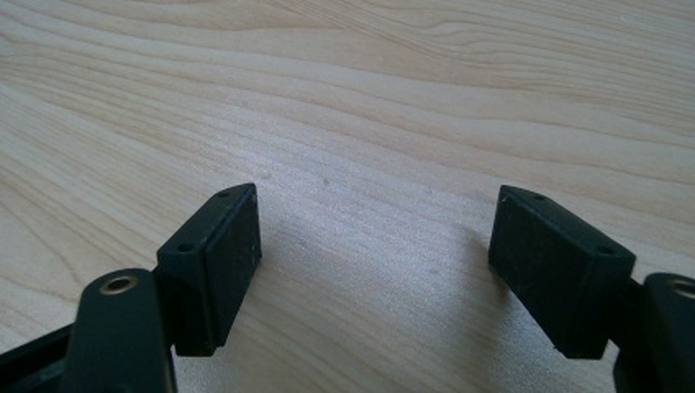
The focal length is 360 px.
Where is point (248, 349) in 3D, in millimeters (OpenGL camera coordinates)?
(-26, -40, -93)

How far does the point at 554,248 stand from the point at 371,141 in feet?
0.231

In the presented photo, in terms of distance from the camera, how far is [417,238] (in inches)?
4.24

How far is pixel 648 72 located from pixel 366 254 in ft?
0.442

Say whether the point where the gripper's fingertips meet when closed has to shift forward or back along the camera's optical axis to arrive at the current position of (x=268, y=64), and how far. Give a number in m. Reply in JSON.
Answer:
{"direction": "forward", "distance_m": 0.029}

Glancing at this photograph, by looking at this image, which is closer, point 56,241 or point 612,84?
point 56,241

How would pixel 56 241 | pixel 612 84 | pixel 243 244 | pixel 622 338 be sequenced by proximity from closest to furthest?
1. pixel 622 338
2. pixel 243 244
3. pixel 56 241
4. pixel 612 84

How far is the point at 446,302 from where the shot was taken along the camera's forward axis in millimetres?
99

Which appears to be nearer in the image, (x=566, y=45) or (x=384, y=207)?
(x=384, y=207)

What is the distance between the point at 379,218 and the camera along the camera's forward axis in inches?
4.35

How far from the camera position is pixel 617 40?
14.8cm

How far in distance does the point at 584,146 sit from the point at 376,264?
0.085 meters

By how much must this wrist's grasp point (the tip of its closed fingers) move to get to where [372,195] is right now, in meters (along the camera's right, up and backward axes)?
(-0.001, 0.007, -0.002)

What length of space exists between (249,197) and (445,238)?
0.059 m

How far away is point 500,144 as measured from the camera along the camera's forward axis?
12.3 centimetres

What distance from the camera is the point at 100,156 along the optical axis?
0.121 metres

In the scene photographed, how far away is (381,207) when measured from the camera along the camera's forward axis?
0.369 feet

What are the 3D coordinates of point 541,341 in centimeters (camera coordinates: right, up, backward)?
(5.2, -3.9, -9.4)

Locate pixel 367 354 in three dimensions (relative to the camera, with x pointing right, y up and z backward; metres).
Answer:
(0.006, -0.041, -0.093)

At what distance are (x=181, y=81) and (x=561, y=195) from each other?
0.142 metres

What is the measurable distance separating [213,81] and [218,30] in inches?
1.17

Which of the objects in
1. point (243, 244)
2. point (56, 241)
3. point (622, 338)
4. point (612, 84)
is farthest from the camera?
point (612, 84)

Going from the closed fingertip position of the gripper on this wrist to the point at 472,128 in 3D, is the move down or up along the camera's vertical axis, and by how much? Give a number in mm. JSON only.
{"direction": "up", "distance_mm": 31}

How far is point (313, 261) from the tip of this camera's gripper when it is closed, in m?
0.024

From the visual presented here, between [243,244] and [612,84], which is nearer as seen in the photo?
[243,244]

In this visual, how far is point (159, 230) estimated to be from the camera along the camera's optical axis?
109 millimetres

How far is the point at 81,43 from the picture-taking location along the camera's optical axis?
0.484 ft
